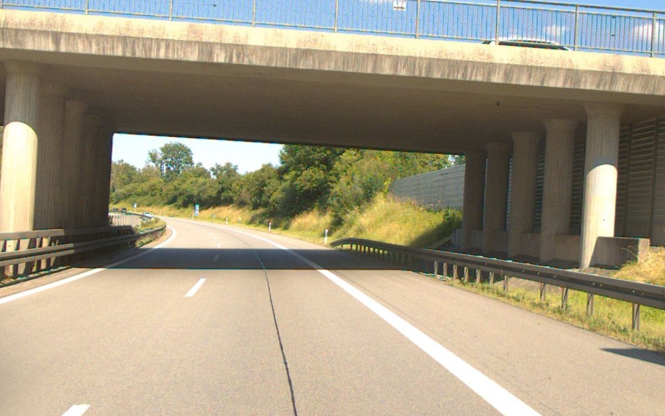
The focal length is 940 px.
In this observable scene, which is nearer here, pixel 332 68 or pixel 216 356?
pixel 216 356

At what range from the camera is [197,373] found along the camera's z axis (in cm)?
968

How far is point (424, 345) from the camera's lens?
12.0m

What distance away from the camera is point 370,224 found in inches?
2744

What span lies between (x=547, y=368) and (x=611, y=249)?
16.9 m

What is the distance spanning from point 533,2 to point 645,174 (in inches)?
315

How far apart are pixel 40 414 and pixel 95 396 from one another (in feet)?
2.54

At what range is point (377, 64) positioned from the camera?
24.2 m

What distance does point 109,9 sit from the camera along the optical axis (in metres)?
23.7

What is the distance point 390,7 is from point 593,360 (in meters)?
15.2

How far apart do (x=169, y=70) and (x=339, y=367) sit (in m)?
16.8

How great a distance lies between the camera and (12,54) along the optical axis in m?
24.4

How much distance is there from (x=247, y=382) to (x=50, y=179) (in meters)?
21.7

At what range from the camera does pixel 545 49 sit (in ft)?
81.4

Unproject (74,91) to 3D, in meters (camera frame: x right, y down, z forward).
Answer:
(-8.33, -3.57, 30.15)

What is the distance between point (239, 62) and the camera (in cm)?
2387

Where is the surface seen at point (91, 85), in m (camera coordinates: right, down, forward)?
(-7.41, -3.58, 28.71)

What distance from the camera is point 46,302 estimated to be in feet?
58.9

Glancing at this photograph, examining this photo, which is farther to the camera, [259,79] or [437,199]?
[437,199]

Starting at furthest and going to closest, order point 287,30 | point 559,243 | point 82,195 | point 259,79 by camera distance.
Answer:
1. point 82,195
2. point 559,243
3. point 259,79
4. point 287,30

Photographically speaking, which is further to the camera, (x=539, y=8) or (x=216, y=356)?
(x=539, y=8)

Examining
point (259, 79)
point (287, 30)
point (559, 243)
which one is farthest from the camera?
point (559, 243)

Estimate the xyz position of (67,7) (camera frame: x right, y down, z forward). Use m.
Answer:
(-6.72, -4.86, 23.73)
